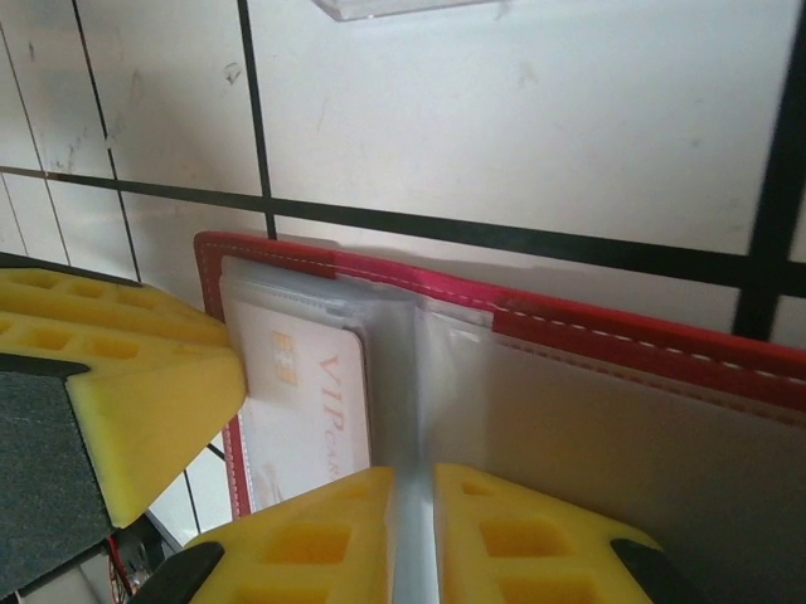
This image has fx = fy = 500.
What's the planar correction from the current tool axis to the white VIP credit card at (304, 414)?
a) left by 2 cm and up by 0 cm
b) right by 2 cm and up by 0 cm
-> a
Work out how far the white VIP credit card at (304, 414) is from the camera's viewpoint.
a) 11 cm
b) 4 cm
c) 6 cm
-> a
